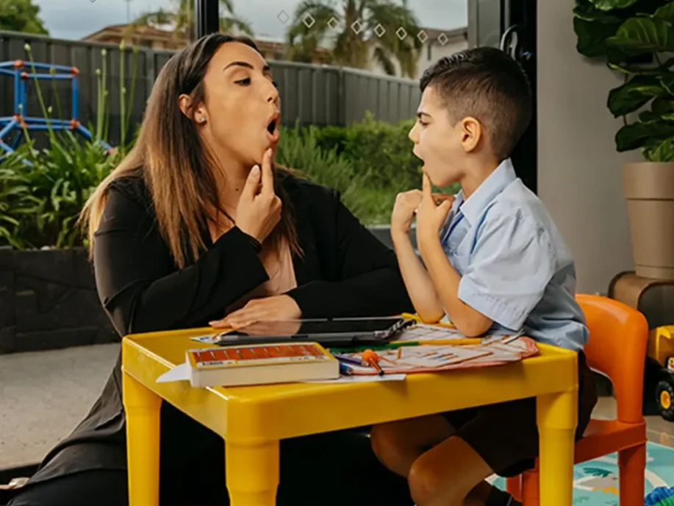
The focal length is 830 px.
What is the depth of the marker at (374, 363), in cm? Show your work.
Edge pixels: (362, 352), (384, 373)
Real size parallel to the image plane ≈ 3.4 cm
Size in pixels = √((384 − 362)² + (373 − 352)²) = 30 px
Depth = focal length × real size / size in pixels = 830 × 3.4 / 30 = 94.1 cm
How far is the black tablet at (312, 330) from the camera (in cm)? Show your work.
Edge pixels: (218, 335), (402, 330)
Real size parallel to the image plane ≈ 23.7 cm
Size in pixels = √((402 − 218)² + (335 − 330)²) = 184 px
Depth = focal length × real size / size in pixels = 830 × 23.7 / 184 = 106.9 cm
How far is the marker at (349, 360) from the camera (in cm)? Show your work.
Edge pixels: (335, 356), (366, 363)
Real size parallel to the image plane ≈ 3.7 cm
Size in pixels = √((366 − 335)² + (363 − 356)²) = 32 px
Depth = focal length × real size / size in pixels = 830 × 3.7 / 32 = 96.0 cm
